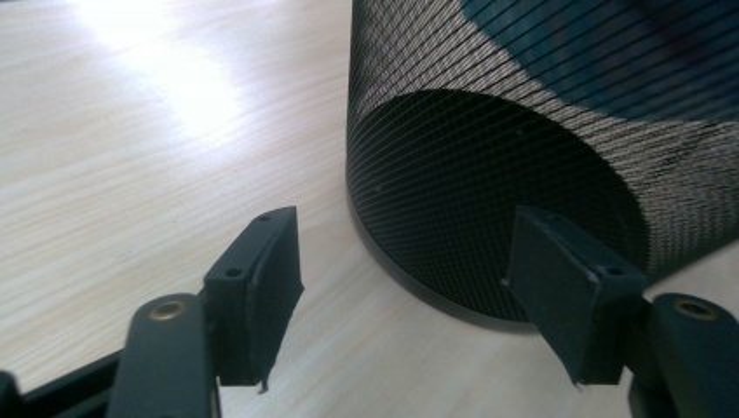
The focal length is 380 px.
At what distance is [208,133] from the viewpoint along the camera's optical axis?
0.251 m

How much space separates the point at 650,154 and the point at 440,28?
72 mm

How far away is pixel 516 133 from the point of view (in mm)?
119

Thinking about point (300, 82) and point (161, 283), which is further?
point (300, 82)

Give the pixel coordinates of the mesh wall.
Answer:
(523, 175)

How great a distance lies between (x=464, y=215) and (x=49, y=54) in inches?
12.83

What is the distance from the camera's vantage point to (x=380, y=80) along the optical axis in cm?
15.0

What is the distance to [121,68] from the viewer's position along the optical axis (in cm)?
28.1

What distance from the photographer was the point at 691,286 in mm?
229

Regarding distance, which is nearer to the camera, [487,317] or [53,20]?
[487,317]

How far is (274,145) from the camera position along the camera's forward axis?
0.254 metres

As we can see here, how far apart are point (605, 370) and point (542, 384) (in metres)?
0.130

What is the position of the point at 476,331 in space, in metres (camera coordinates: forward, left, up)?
(0.193, -0.055, -0.063)

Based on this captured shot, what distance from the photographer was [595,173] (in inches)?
4.52

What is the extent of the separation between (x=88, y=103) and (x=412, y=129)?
23.5 centimetres

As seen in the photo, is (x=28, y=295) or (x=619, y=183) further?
(x=28, y=295)

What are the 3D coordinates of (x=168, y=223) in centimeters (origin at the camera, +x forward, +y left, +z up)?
(20.4, 10.9, -0.8)

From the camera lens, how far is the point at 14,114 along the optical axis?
236 millimetres
